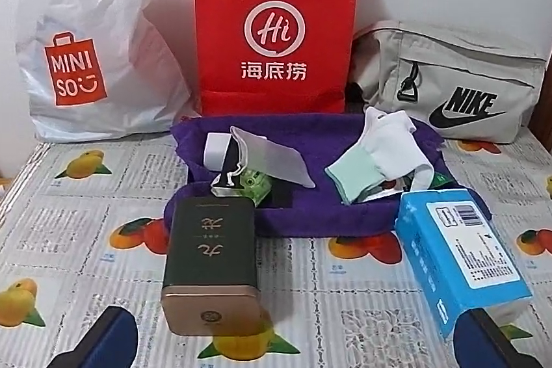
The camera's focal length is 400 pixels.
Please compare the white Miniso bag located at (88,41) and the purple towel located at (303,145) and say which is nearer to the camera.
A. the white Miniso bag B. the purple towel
A
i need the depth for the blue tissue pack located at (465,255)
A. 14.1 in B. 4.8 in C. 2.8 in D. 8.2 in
A
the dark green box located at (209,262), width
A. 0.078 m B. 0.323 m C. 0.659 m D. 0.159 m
A
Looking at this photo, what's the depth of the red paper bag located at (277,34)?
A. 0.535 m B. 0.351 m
A
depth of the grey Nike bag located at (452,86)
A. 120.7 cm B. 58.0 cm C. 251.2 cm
B
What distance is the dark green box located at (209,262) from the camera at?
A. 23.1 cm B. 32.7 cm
B
